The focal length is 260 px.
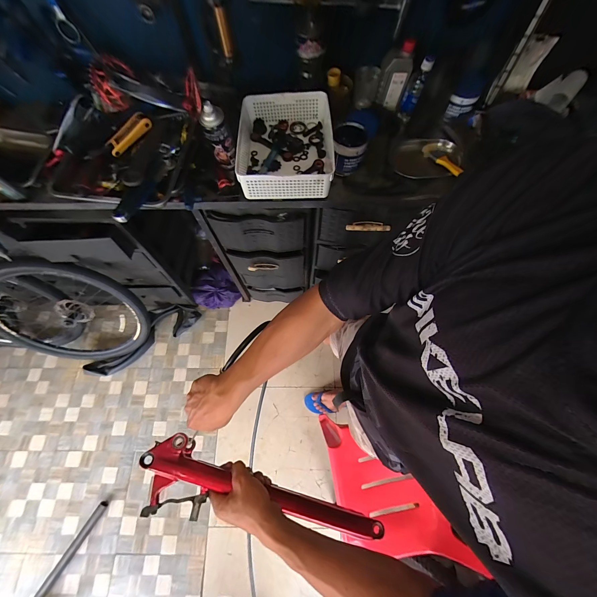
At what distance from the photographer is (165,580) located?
1134mm

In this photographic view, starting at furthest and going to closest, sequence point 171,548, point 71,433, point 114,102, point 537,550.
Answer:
point 71,433 > point 171,548 > point 114,102 > point 537,550

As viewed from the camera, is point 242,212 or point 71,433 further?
point 71,433

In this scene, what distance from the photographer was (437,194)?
74.4 centimetres

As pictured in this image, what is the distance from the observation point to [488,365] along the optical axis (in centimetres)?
20.7

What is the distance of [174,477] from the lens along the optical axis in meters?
0.429

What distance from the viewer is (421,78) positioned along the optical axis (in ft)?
2.418

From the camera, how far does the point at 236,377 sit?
40.6cm

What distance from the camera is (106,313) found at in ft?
4.884

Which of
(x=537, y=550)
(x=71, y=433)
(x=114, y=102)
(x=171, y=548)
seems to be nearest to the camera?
(x=537, y=550)

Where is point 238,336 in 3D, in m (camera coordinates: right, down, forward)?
(-0.346, 0.222, 1.512)

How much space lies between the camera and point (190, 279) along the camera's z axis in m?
1.455

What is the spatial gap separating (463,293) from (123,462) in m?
1.676

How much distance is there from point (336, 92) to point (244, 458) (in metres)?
1.553

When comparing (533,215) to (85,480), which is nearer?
(533,215)

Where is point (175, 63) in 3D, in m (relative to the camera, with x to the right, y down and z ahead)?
(-0.359, -0.687, 0.760)

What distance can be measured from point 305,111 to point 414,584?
3.424ft

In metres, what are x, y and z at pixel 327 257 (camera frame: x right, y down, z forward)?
(0.117, -0.167, 1.052)

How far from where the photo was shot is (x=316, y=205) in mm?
735

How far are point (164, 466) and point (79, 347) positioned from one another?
1454 mm

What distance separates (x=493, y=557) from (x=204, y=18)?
114.4cm

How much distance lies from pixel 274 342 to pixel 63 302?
4.296 feet

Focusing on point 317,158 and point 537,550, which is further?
point 317,158
